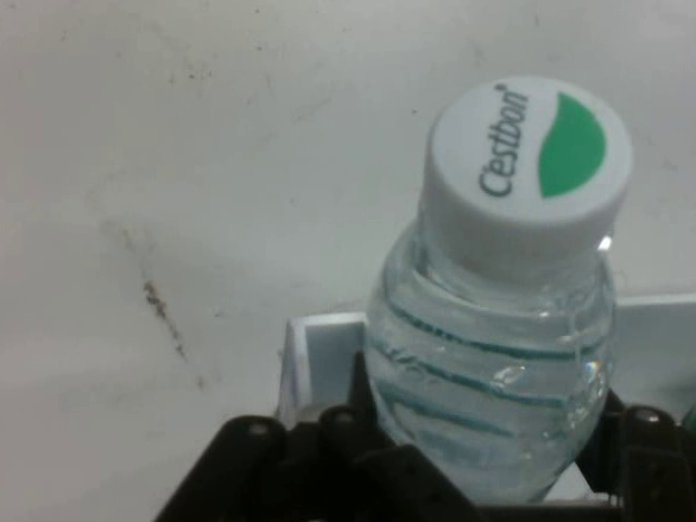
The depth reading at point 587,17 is 18.5 inches.
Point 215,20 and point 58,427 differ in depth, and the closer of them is point 58,427.
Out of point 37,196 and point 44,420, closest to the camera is point 44,420.
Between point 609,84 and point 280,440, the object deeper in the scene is point 609,84.
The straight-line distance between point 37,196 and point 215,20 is 6.2 inches.
